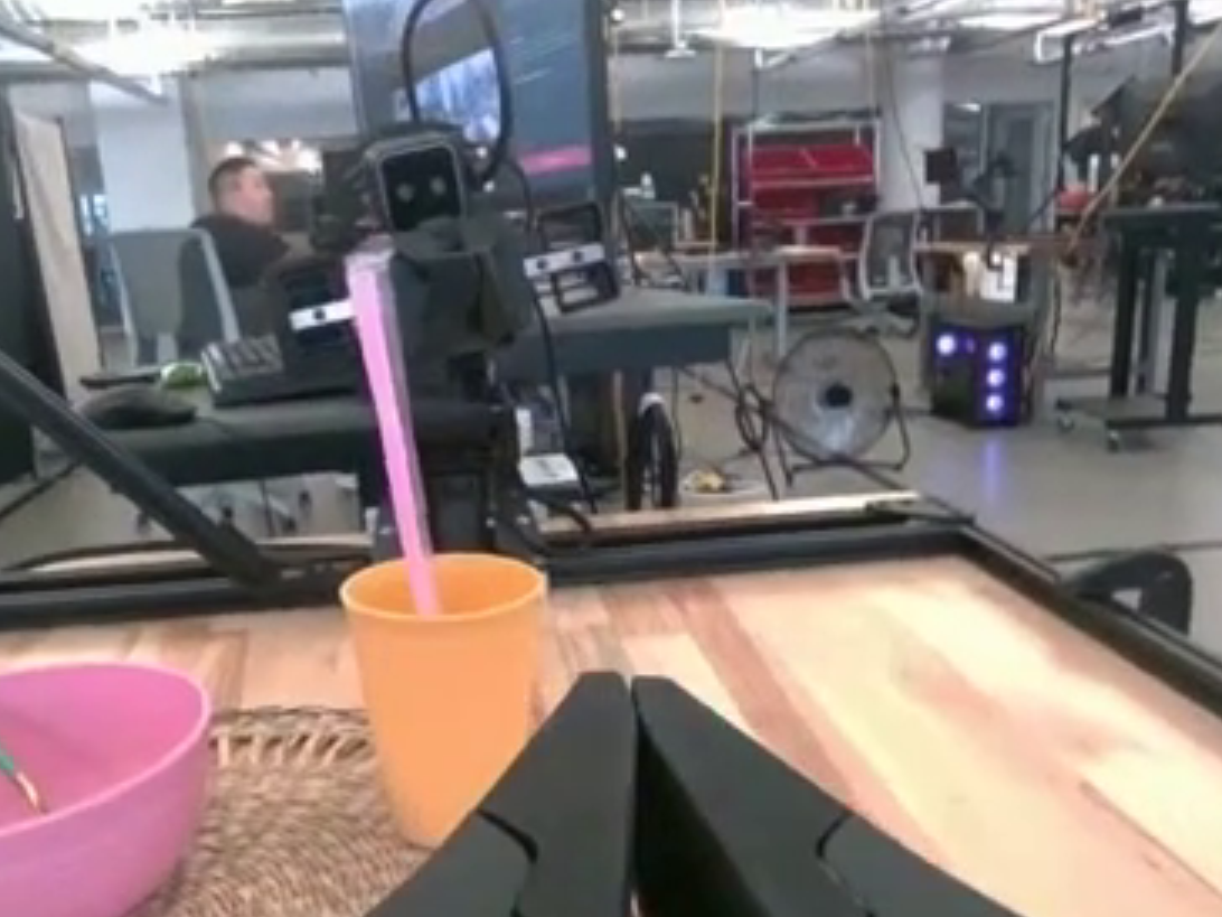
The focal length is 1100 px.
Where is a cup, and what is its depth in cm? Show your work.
Location: (444, 663)
Edges: (367, 713), (534, 677)
Apparent size = sqrt((534 - 367)**2 + (713 - 677)**2) = 171 px
True size ~ 6.7 cm
Distance from the camera = focal length * true size / apparent size = 1100 * 6.7 / 171 = 43.1 cm
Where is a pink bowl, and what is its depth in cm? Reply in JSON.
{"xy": [35, 881], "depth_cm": 34.0}
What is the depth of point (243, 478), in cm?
109.0
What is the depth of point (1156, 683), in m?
0.564
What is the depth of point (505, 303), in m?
0.566
